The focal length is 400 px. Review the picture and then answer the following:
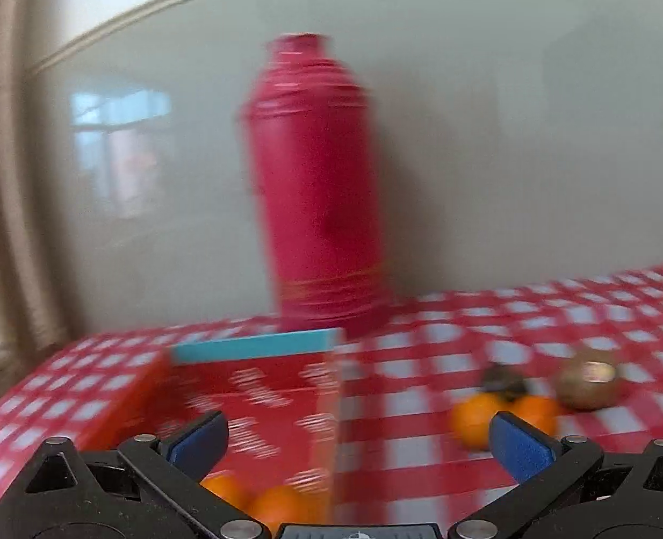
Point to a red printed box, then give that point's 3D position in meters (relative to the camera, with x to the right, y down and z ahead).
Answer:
(272, 407), at (-0.053, 0.119, 0.334)

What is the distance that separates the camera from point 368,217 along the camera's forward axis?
442mm

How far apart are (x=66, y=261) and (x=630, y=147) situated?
984mm

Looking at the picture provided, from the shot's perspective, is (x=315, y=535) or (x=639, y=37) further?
(x=639, y=37)

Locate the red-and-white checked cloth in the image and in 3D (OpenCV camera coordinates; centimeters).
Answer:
[655,429], at (23.5, 10.9, 20.3)

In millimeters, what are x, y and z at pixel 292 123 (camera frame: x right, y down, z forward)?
(-41, -150, 391)

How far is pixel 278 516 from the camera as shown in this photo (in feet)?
0.567

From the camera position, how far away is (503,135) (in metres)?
0.514

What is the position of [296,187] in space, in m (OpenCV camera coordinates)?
(-0.036, -0.085, 0.410)

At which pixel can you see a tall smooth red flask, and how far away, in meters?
(316, 184), 0.402 meters

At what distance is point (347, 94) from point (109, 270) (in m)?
0.495

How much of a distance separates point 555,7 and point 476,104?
0.760 feet

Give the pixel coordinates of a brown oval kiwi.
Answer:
[590, 383]

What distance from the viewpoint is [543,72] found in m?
0.482

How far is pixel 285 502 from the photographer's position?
180 mm

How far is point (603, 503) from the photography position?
2.10 inches

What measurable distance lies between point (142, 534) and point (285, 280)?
15.90 inches

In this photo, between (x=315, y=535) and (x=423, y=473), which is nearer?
(x=315, y=535)

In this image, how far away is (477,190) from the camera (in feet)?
1.762

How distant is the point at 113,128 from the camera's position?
1.870 ft

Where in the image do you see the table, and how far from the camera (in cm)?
(431, 470), 23.2 cm
